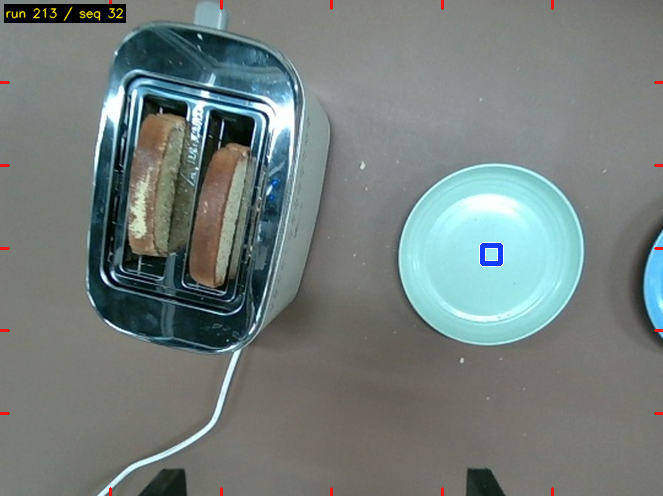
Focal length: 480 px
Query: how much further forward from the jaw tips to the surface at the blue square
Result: About 37.8 cm, forward only.
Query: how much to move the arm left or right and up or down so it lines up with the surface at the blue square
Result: Translate 16.0 cm to the right and 8.0 cm up.
